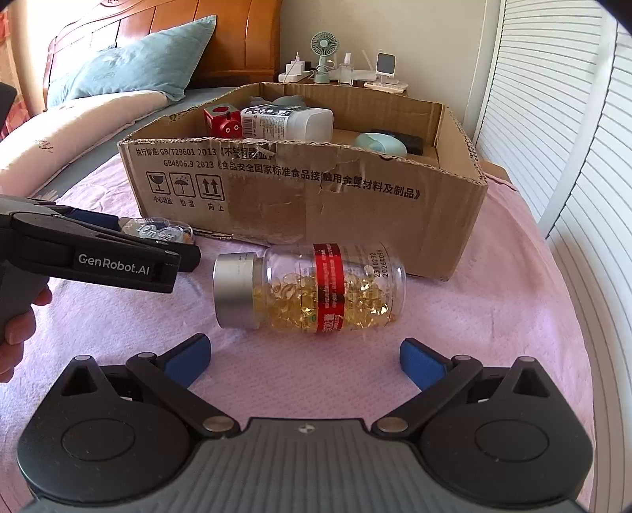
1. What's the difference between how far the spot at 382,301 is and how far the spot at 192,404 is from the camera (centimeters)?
around 7.6 cm
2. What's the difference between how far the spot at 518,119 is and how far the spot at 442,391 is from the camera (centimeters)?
around 55.4 cm
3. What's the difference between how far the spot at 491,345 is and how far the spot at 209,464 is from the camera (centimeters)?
around 11.1 cm
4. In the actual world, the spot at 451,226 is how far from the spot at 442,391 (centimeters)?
around 10.7 cm
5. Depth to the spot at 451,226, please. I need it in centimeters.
around 14.7 cm
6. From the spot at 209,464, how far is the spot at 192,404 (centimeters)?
around 2.3 cm
